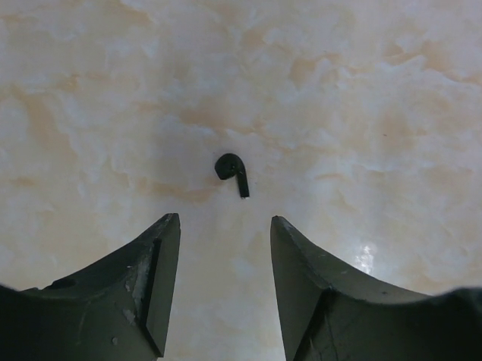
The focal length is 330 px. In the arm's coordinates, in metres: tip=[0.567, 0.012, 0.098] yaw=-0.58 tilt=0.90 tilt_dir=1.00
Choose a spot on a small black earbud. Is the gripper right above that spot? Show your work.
Small black earbud: at (229, 166)
Where the gripper would land: (224, 214)
Offset right in the picture ≈ 0.004 m
Offset up in the picture ≈ 0.031 m
Picture right, in the arm's axes = (cos(yaw), sin(yaw)) = (cos(-0.58), sin(-0.58)) = (0.836, -0.548)
Picture up, in the arm's axes = (-sin(yaw), cos(yaw)) = (0.548, 0.836)
Move = offset right * picture right + offset up * picture up = 0.004 * (0.836, -0.548) + 0.031 * (0.548, 0.836) = (0.020, 0.024) m
Target = tip + move = (0.567, 0.012) + (0.020, 0.024) = (0.587, 0.036) m
Length of the move = sqrt(0.020^2 + 0.024^2) = 0.031 m
Lined up (within 0.02 m)? 0.031 >= 0.02, so no
